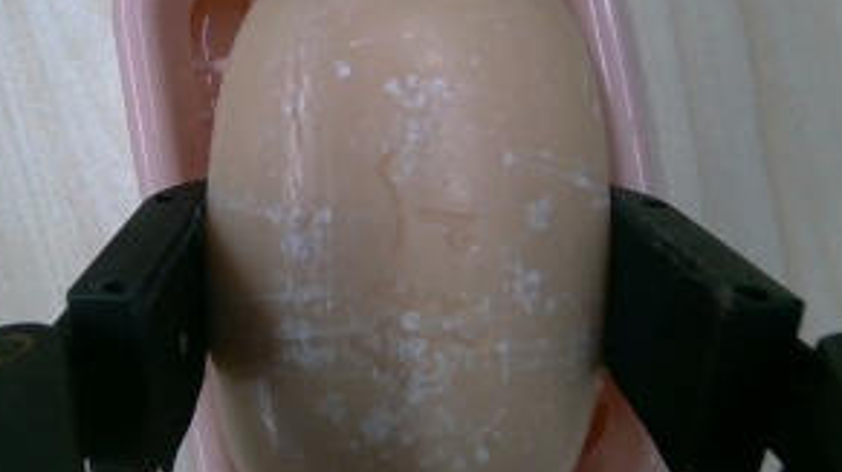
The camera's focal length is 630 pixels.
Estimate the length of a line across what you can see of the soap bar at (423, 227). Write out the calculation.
Actual size ≈ 4.9 cm
Edges: (209, 227), (609, 227)
Apparent size = 609 − 209 = 400 px
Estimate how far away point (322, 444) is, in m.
0.072
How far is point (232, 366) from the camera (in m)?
0.079
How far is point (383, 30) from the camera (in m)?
0.072
